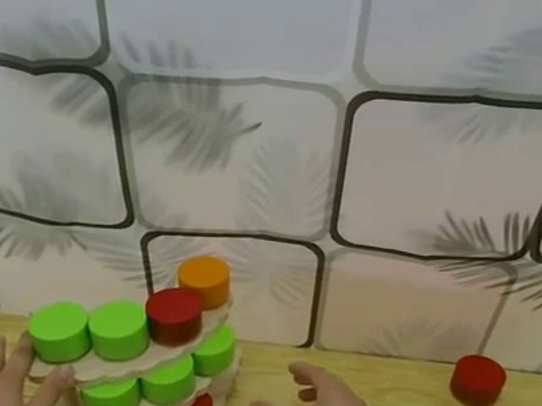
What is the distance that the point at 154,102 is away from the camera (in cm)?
54.4

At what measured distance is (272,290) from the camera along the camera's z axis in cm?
70.2

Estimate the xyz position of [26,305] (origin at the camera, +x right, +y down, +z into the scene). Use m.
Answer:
(-0.289, 0.135, 0.749)

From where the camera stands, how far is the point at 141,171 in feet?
1.96

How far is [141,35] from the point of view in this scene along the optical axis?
0.51 metres

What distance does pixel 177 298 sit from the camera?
608 millimetres

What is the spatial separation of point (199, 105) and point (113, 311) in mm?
225

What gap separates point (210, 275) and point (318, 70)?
0.862 feet

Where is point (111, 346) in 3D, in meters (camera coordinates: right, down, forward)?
(-0.147, 0.147, 0.580)

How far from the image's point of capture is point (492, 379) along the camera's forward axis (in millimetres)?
683

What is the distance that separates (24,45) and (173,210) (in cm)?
21.7

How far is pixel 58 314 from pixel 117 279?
0.12 metres

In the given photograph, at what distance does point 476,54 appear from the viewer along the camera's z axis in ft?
1.60

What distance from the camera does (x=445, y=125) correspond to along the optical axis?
0.53m

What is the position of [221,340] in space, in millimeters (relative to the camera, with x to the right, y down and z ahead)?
(-50, 153, 632)

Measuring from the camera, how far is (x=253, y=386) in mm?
690
